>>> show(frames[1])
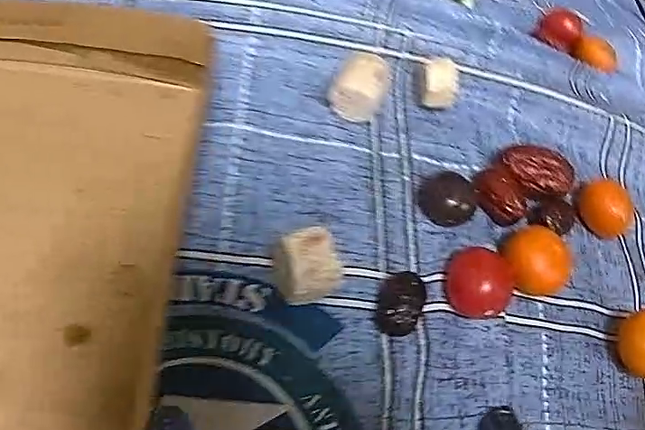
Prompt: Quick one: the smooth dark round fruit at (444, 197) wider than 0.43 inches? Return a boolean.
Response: true

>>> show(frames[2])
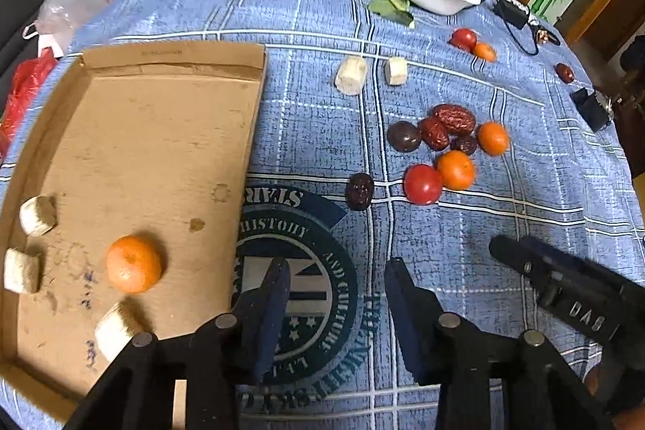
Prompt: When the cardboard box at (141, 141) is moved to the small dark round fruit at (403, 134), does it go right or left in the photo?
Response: right

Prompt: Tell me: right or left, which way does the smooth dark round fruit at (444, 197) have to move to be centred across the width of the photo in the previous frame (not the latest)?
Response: left

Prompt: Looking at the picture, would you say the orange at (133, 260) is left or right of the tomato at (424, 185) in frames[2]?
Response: left

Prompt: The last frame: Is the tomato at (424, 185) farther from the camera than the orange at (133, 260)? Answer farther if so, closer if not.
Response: farther

